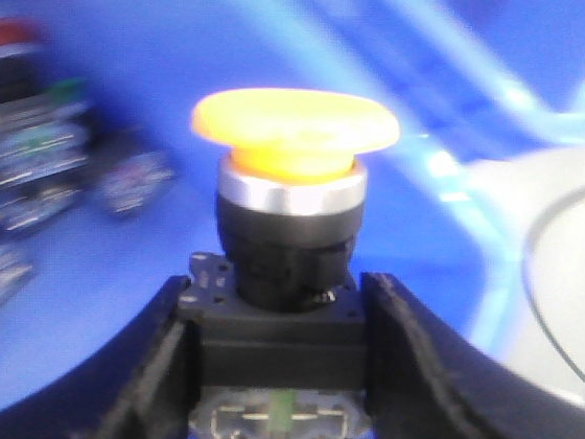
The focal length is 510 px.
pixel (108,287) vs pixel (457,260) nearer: pixel (457,260)
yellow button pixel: (293,123)
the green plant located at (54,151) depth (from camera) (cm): Not in frame
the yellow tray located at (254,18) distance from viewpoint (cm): Can't see any yellow tray
